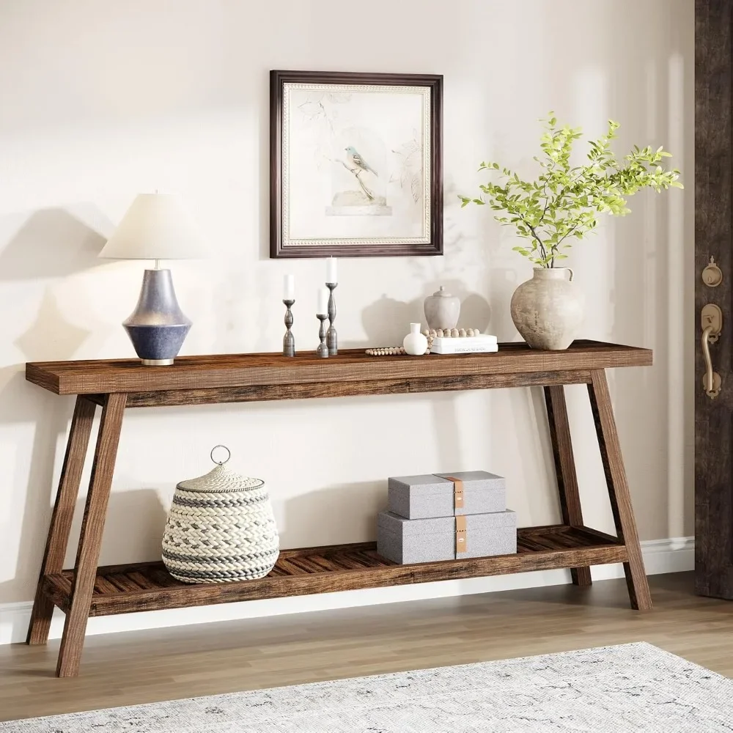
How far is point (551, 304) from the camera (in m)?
3.875
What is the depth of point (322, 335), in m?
3.739
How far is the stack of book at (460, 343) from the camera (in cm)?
381.1
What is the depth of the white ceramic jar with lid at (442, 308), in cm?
393.6
